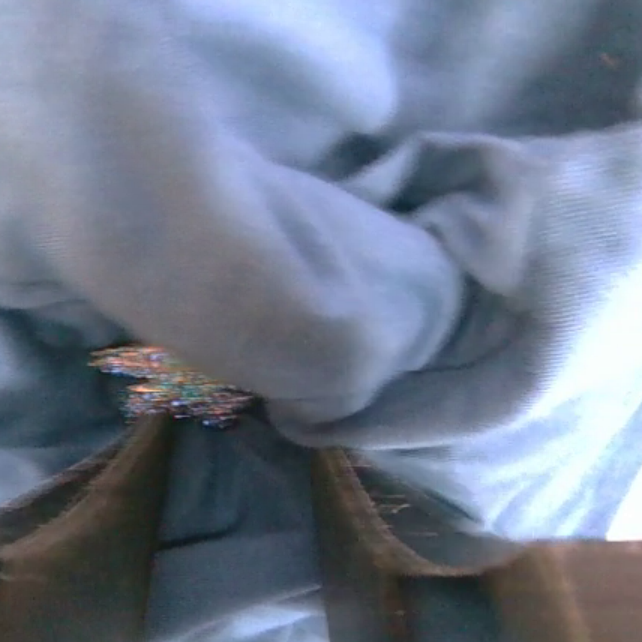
Question: Suppose the planner mirrors the frame horizontally. Which side, right or left, holds the garment at pixel (434, 221)?
Answer: Left.

Question: If the image centre were the origin and the x-axis pointed left, would the brooch at pixel (174, 389)'s x value be positive or negative?
Answer: Positive.

